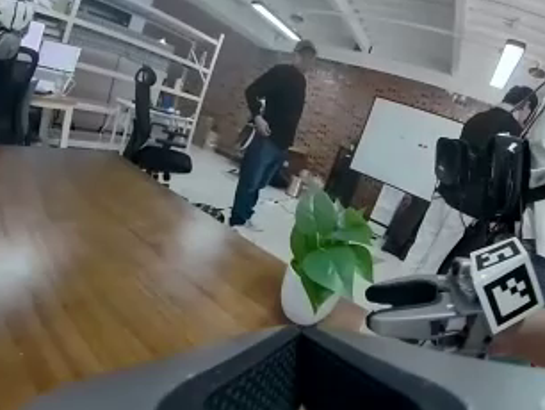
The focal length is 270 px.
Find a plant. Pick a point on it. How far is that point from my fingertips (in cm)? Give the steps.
Where the fingertips would meet: pixel (316, 323), depth ~ 11.0 cm
Plant: pixel (330, 239), depth ~ 35.6 cm
Forward = object depth - fingertip depth = 35.6 - 11.0 = 24.6 cm
Right of the fingertips ~ 3.6 cm
Down from the fingertips ~ 0.2 cm
Straight-line distance = sqrt(forward**2 + right**2 + down**2) = sqrt(24.6**2 + 3.6**2 + 0.2**2) = 24.9 cm
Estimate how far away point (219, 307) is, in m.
0.38
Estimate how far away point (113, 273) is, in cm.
34.8
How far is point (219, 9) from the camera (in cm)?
365.1
